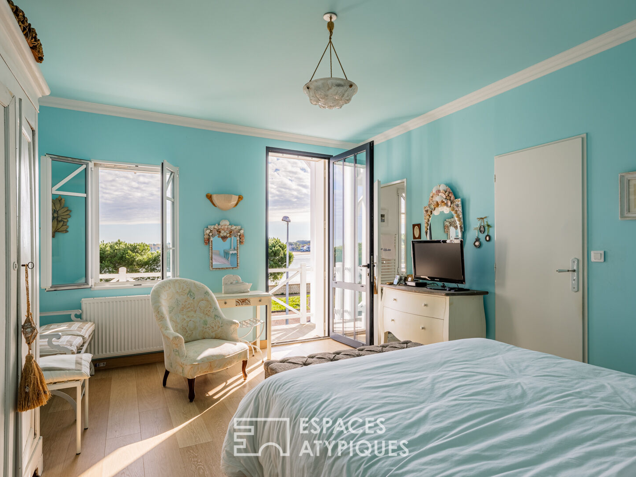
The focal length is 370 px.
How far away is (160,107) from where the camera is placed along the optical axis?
3.83 metres

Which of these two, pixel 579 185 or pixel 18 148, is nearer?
pixel 18 148

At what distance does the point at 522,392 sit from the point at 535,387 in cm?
9

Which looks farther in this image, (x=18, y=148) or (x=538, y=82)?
(x=538, y=82)

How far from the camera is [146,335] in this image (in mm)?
3943

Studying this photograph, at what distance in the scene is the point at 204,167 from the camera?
432 centimetres

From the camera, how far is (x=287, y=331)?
554 cm

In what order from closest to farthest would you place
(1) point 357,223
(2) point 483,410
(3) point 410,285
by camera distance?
(2) point 483,410
(3) point 410,285
(1) point 357,223

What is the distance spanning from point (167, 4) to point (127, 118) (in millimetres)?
2113

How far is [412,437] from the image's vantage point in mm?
1073

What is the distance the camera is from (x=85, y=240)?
383 cm

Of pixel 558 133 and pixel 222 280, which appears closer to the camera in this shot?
pixel 558 133

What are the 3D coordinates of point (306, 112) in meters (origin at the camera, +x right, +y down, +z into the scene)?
(-0.12, -1.36, 3.94)

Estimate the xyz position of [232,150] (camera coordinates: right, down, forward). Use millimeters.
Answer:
(-1039, -1074, 4475)

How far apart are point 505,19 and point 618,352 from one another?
228cm

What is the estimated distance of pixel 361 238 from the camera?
4.43 m

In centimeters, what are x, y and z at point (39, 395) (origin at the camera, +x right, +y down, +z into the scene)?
(-120, 67, 159)

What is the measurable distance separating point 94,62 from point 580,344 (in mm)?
4218

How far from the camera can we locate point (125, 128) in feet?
12.9

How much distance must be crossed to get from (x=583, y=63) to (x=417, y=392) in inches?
106

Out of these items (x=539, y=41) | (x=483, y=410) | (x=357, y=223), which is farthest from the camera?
(x=357, y=223)

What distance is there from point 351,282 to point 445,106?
88.2 inches

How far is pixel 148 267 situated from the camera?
4.38 metres
